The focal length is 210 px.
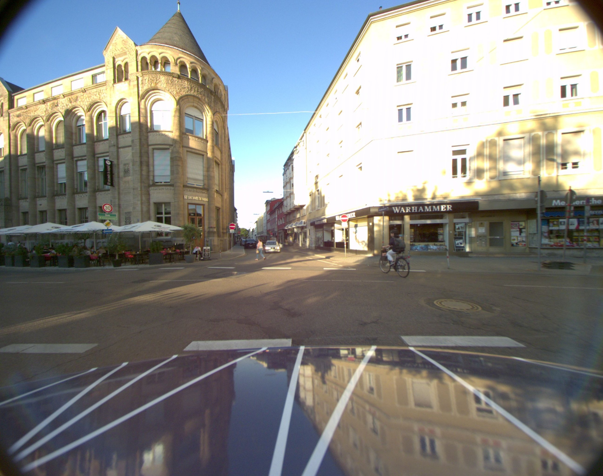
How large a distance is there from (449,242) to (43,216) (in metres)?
44.0

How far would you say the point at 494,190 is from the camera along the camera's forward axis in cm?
1358

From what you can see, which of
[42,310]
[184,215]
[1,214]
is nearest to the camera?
[42,310]

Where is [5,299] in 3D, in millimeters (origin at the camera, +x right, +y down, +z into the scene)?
(-9296, 1853, 6628)

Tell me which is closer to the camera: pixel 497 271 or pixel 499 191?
pixel 497 271

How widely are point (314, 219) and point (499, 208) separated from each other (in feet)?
61.1

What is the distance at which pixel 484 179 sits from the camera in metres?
13.7

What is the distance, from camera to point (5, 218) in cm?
2607

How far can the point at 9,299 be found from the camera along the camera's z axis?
668cm

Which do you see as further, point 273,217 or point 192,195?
point 273,217

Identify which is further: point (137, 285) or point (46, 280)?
point (46, 280)

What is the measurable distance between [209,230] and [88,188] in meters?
19.9

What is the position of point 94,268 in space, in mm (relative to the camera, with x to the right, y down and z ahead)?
(-13681, 1821, 13926)

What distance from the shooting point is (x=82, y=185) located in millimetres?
24749

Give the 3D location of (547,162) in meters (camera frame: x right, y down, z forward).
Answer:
(14.84, -4.74, 12.84)

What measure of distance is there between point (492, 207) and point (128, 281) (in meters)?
19.8

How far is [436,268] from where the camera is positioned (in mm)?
10719

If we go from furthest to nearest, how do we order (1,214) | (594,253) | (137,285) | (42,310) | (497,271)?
(1,214) → (594,253) → (497,271) → (137,285) → (42,310)

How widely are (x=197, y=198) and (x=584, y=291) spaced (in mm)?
25872

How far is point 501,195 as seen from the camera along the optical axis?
13.5 metres

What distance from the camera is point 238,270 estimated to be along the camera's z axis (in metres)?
10.7

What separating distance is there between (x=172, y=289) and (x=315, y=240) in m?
21.9

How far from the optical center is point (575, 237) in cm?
1306
